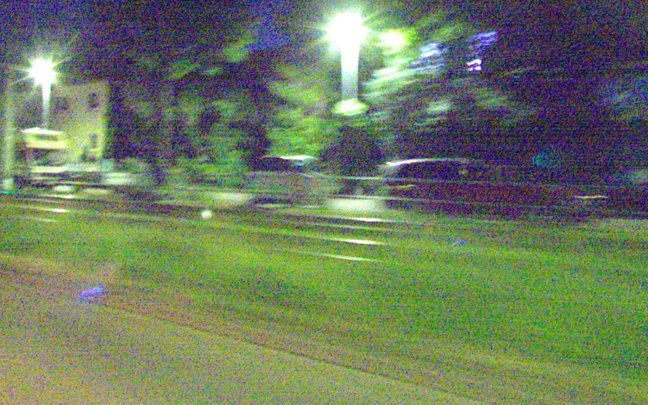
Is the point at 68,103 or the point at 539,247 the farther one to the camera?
the point at 68,103

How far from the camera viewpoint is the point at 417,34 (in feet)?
73.9

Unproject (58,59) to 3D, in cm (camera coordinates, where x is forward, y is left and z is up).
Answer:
(4886, 2188, 1135)

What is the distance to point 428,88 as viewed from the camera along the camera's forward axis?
21822 mm

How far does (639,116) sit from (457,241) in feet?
67.7

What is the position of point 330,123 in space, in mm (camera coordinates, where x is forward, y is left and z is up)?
(28586, -259, 3447)

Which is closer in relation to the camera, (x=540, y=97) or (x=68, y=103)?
(x=540, y=97)

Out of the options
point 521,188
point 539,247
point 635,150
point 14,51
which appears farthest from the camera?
point 635,150

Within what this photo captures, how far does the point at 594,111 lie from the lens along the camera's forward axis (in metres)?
19.6

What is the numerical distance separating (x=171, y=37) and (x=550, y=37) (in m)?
11.9

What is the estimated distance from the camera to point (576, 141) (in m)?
20.4

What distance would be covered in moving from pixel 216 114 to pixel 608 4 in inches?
610

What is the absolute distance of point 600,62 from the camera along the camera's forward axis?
779 inches

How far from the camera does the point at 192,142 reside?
1167 inches

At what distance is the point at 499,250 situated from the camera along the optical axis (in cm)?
973

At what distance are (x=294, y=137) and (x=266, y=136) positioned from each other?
522cm

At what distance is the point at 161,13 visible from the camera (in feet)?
70.2

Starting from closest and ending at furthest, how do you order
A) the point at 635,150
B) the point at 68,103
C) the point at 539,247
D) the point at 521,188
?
the point at 539,247
the point at 521,188
the point at 635,150
the point at 68,103

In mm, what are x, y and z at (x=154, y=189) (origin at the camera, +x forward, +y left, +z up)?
(19994, 5490, 388)

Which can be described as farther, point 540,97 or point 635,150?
point 635,150

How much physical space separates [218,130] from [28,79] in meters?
26.1

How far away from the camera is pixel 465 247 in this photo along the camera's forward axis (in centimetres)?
999

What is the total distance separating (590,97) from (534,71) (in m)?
1.68
